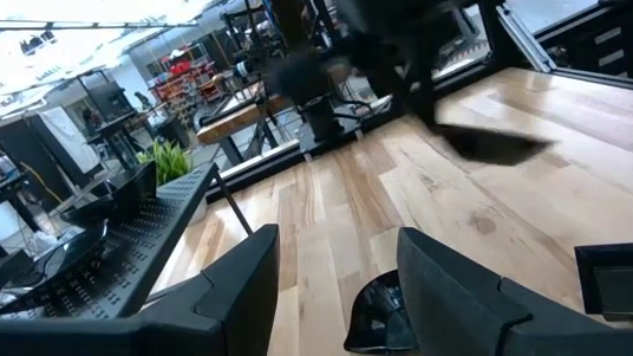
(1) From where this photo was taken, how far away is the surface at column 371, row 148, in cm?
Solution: approx. 64.4 centimeters
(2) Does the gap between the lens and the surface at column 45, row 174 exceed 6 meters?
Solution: no
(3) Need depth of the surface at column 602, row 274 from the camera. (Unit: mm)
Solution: approx. 258 millimeters
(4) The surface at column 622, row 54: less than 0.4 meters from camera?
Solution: no
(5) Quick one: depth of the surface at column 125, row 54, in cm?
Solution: approx. 424.6 centimeters
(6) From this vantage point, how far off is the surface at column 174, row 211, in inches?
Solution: approx. 15.6 inches
